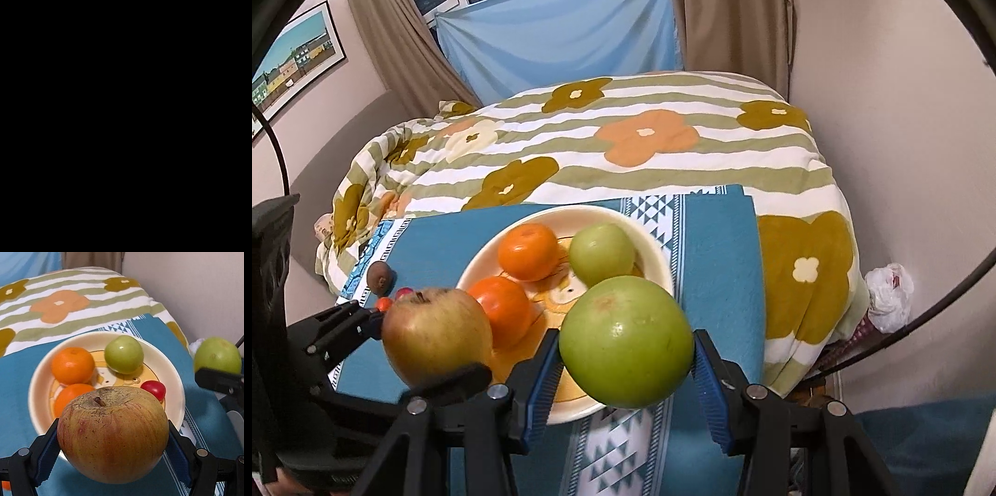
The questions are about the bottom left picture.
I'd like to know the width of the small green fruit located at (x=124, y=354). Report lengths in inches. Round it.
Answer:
about 2 in
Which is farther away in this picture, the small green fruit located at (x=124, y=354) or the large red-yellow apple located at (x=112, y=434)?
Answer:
the small green fruit
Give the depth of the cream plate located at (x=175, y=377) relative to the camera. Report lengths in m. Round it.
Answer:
about 0.20 m
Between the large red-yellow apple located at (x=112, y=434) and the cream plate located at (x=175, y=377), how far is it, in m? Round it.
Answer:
about 0.15 m
